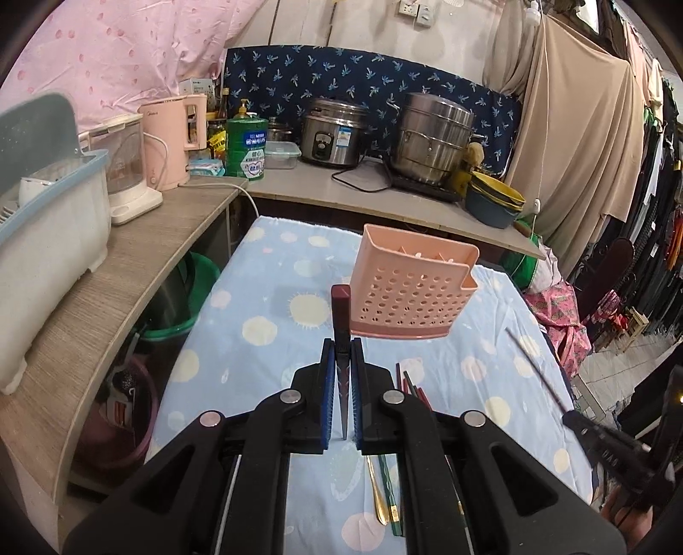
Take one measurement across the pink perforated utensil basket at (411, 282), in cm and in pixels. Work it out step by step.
Real span ≈ 16.0 cm
Edges: (403, 339), (423, 234)
Apparent span = √((423 - 403)² + (339 - 234)²) = 107 px
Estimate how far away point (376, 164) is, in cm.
114.0
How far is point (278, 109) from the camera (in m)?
1.034
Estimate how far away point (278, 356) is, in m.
0.322
